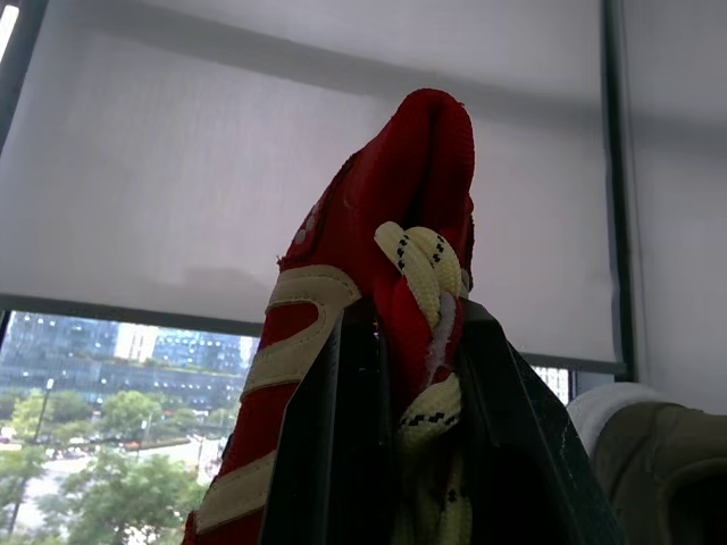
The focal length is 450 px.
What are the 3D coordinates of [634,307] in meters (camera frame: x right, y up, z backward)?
(0.658, -0.094, -1.079)

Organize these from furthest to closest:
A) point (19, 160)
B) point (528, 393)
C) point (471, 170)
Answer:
point (19, 160), point (471, 170), point (528, 393)

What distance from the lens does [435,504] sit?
0.064 meters

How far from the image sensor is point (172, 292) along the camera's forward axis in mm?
929

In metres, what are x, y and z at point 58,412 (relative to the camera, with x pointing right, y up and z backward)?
(-0.646, -0.303, -0.920)

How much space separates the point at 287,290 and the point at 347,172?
3.3cm

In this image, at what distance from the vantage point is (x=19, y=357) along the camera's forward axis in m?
0.918

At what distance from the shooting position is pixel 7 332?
3.016 feet

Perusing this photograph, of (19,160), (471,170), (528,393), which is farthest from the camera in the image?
(19,160)

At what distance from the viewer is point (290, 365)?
10.0 centimetres

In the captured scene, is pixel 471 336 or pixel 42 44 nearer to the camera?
pixel 471 336

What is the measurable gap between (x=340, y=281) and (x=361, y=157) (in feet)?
0.097

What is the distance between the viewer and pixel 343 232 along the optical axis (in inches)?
4.18

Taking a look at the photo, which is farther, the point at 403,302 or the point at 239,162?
the point at 239,162

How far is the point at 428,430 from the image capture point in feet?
0.209

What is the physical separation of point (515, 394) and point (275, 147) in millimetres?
1028

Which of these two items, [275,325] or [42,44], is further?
[42,44]

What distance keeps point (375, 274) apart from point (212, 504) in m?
0.059

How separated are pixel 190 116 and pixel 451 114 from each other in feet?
3.416

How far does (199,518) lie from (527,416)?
0.072 m

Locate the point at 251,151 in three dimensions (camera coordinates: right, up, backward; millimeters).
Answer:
(-259, 267, -1009)

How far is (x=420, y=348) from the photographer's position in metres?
0.070

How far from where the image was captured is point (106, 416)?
93.4 centimetres
